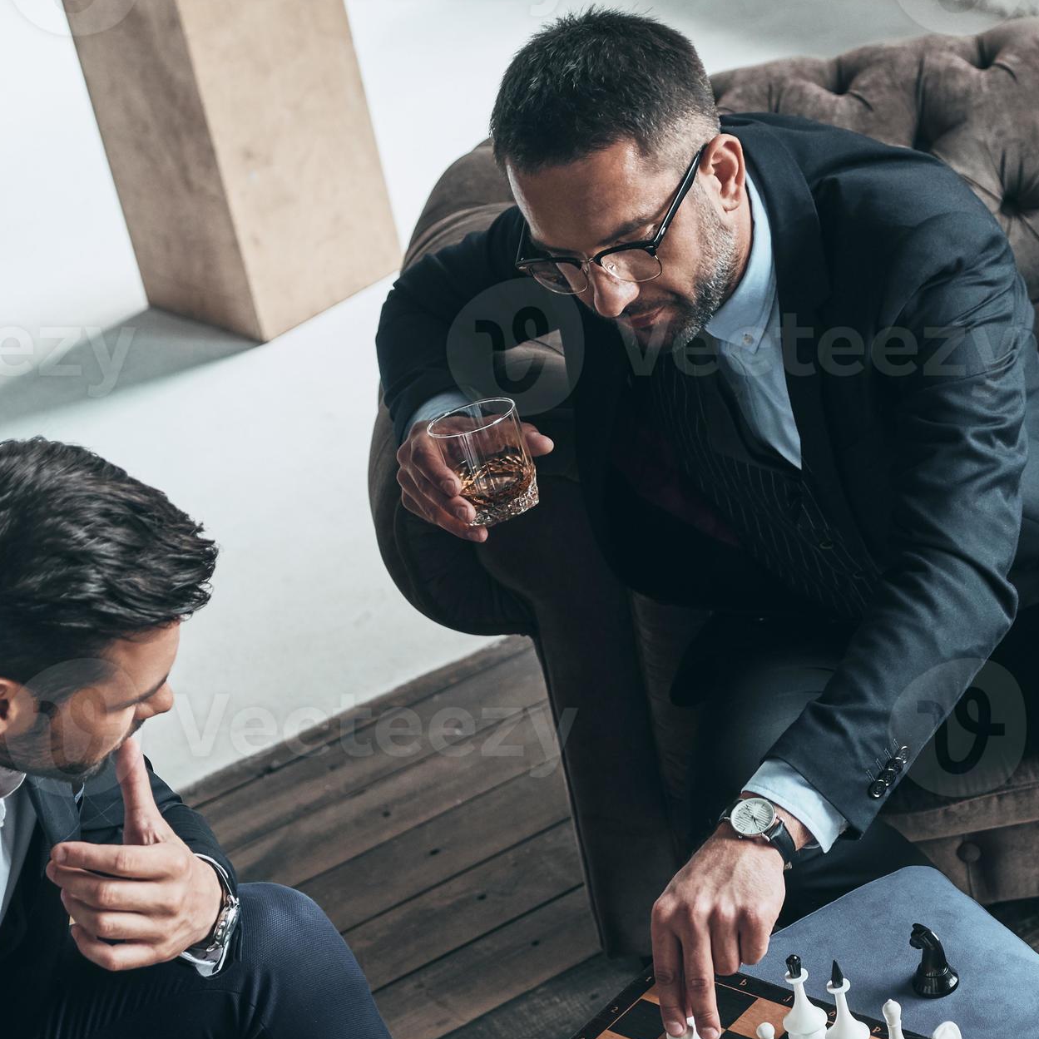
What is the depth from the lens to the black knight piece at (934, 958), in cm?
180.8
